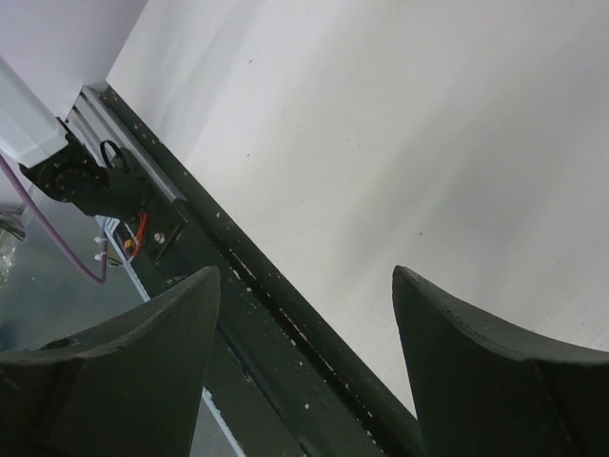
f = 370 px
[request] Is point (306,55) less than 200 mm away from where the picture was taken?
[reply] no
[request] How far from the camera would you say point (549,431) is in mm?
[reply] 56 mm
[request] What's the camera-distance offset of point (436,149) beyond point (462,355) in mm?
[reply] 249 mm
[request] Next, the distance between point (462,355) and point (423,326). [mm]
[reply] 27 mm
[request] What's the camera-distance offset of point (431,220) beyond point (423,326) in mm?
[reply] 213 mm
